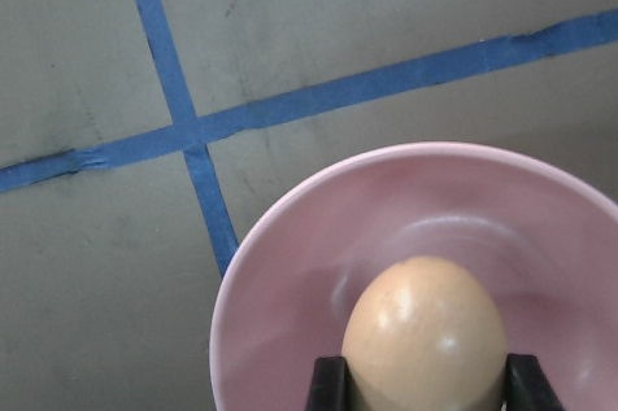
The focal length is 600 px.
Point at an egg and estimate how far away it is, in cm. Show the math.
Position in the image: (423, 344)
Opposite edges: (348, 368), (503, 368)
Span in pixels = 503 - 348 = 155 px
Real span ≈ 3.9 cm
Distance = focal length × real span / span in pixels = 600 × 3.9 / 155 = 15.1 cm
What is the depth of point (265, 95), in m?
0.215
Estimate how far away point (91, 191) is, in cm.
23.8
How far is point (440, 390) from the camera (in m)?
0.142
